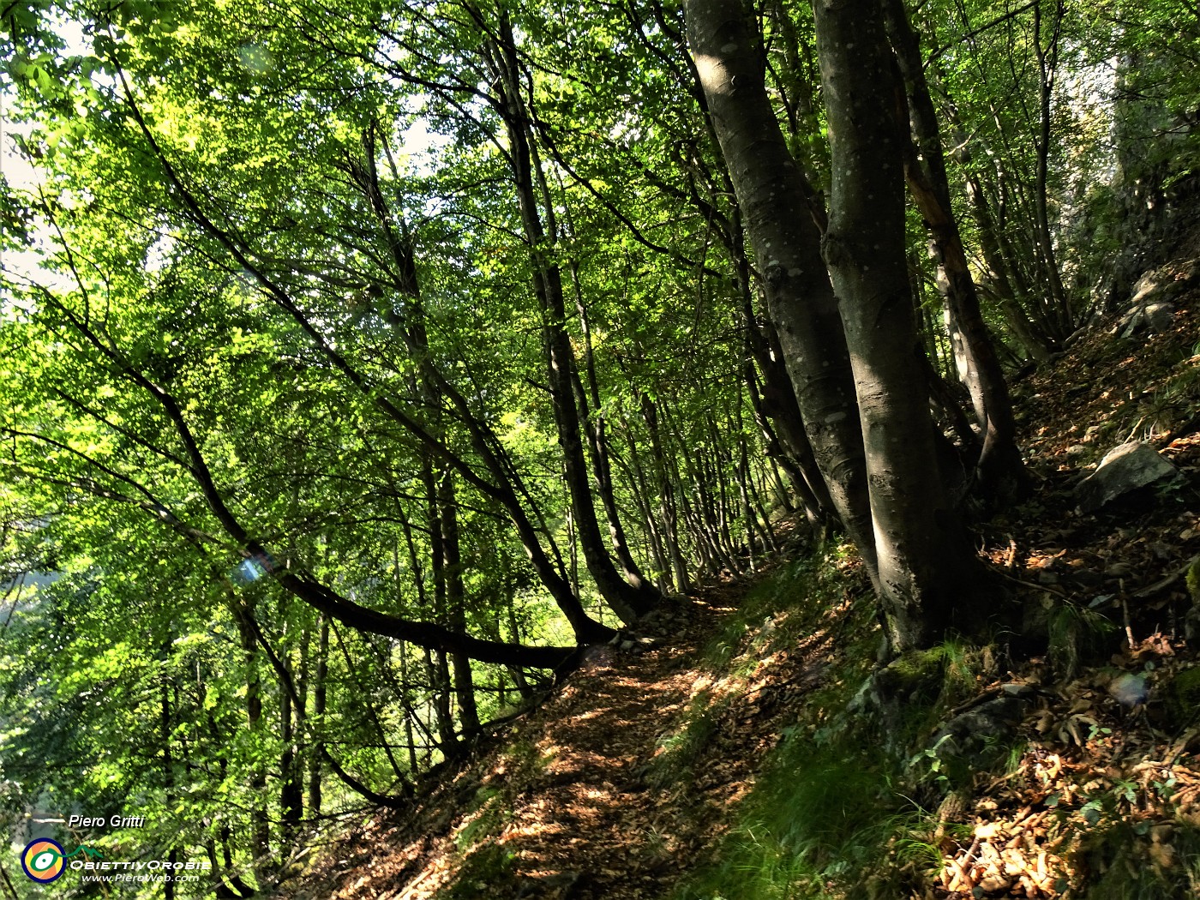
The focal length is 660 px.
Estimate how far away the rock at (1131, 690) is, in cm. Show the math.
Endpoints: (1108, 690), (1149, 690)
True size ≈ 16.5 cm
Size in pixels = 1149 - 1108 = 41 px
Depth = focal length · true size / size in pixels = 660 · 16.5 / 41 = 265.6 cm
